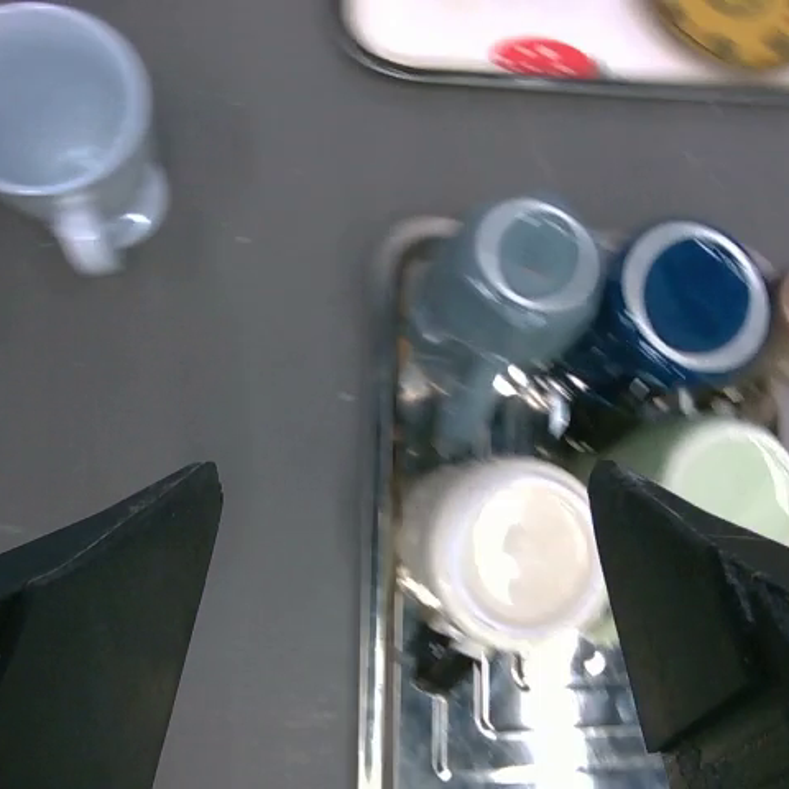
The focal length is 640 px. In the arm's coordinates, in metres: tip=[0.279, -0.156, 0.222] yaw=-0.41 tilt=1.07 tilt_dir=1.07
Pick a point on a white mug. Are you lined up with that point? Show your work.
White mug: pixel (30, 97)
Going straight down, the gripper lands at: (343, 503)
Gap right in the image ≈ -0.147 m
Gap up in the image ≈ 0.173 m
Image right, in the arm's axes = (cos(yaw), sin(yaw)) = (cos(-0.41), sin(-0.41)) = (0.917, -0.399)
Image up, in the arm's axes = (-sin(yaw), cos(yaw)) = (0.399, 0.917)
Move = gap right × image right + gap up × image up = -0.147 × (0.917, -0.399) + 0.173 × (0.399, 0.917) = (-0.066, 0.217) m
Target = tip + move = (0.279, -0.156) + (-0.066, 0.217) = (0.213, 0.061) m
Distance to move = √((-0.066)² + 0.217²) = 0.227 m
Lined up (within 0.02 m)? 0.227 ≥ 0.02, so no
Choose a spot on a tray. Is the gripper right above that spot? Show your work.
Tray: pixel (548, 719)
Going straight down, the gripper lands at: (343, 503)
Gap right in the image ≈ 0.113 m
Gap up in the image ≈ -0.117 m
Image right, in the arm's axes = (cos(yaw), sin(yaw)) = (cos(-0.41), sin(-0.41)) = (0.917, -0.399)
Image up, in the arm's axes = (-sin(yaw), cos(yaw)) = (0.399, 0.917)
Move = gap right × image right + gap up × image up = 0.113 × (0.917, -0.399) + (-0.117) × (0.399, 0.917) = (0.057, -0.152) m
Target = tip + move = (0.279, -0.156) + (0.057, -0.152) = (0.336, -0.308) m
Distance to move = √(0.057² + (-0.152)²) = 0.162 m
Lined up (within 0.02 m)? 0.162 ≥ 0.02, so no
